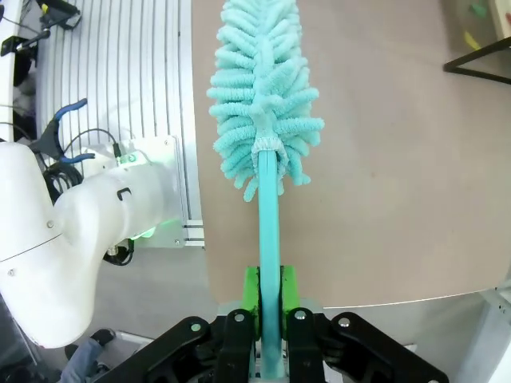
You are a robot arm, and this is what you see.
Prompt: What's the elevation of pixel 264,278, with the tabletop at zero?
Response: 12.0 inches.

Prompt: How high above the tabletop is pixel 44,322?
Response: 9.5 inches.

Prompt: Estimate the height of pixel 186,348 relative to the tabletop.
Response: 13.6 inches.

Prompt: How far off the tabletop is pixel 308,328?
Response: 13.2 inches.

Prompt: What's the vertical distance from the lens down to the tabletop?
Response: 16.6 inches.

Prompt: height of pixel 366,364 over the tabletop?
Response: 13.6 inches.

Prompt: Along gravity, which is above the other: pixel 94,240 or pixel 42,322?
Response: Pixel 42,322.

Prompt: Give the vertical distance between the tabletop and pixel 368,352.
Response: 13.6 inches.

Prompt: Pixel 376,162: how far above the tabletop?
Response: 0.0 inches.

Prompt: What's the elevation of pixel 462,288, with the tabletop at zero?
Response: 0.0 inches.

